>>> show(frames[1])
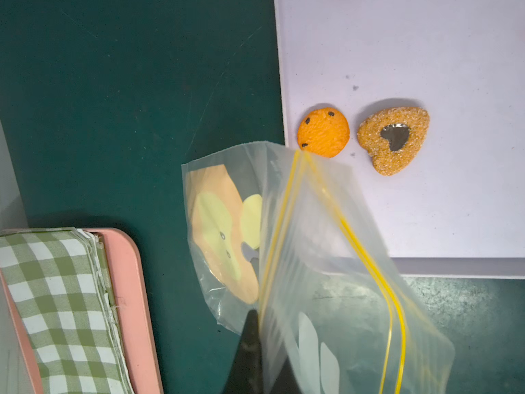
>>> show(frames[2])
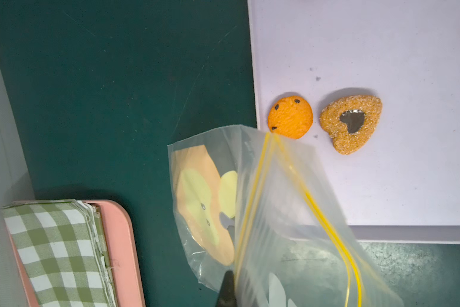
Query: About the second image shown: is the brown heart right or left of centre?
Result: right
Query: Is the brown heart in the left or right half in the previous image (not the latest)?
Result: right
